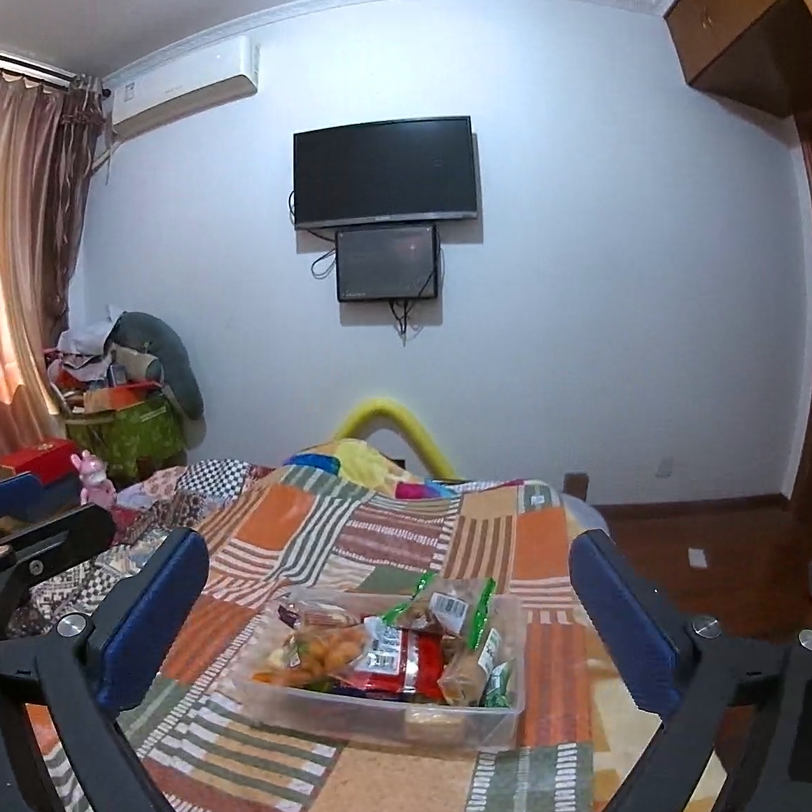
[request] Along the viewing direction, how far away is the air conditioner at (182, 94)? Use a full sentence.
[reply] From where the picture was taken, the air conditioner at (182, 94) is about 1.412 meters away.
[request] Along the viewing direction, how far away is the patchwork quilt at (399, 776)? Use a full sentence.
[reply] From where the picture was taken, the patchwork quilt at (399, 776) is about 0.268 meters away.
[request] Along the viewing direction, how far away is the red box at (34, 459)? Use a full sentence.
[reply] From where the picture was taken, the red box at (34, 459) is about 0.928 meters away.
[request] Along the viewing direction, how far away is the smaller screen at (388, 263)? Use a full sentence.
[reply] From where the picture was taken, the smaller screen at (388, 263) is about 1.551 meters away.
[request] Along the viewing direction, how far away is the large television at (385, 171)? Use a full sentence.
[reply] From where the picture was taken, the large television at (385, 171) is about 1.459 meters away.
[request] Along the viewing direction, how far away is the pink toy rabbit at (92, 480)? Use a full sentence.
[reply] From where the picture was taken, the pink toy rabbit at (92, 480) is about 1.036 meters away.
